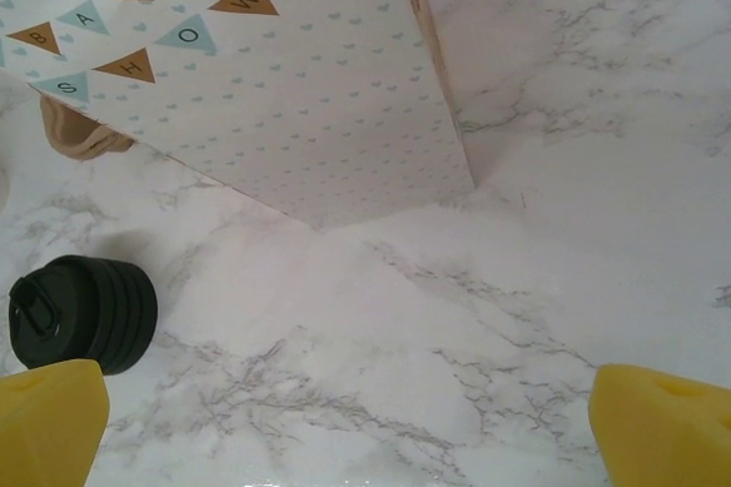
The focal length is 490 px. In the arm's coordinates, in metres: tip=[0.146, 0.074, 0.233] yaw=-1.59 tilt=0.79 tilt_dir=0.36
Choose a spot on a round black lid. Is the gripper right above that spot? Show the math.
Round black lid: pixel (51, 301)
Going straight down, the gripper lands at: (479, 358)
Offset right in the picture: about -0.281 m
Offset up in the picture: about 0.036 m
Picture right, in the arm's axes = (cos(yaw), sin(yaw)) = (cos(-1.59), sin(-1.59)) = (-0.019, -1.000)
Picture up, in the arm's axes = (-sin(yaw), cos(yaw)) = (1.000, -0.019)
Move = offset right * picture right + offset up * picture up = -0.281 * (-0.019, -1.000) + 0.036 * (1.000, -0.019) = (0.041, 0.280) m
New position = tip + move = (0.146, 0.074) + (0.041, 0.280) = (0.187, 0.354) m
Distance to move = sqrt(0.041^2 + 0.280^2) = 0.283 m
Lined up (within 0.02 m)? 0.283 >= 0.02, so no
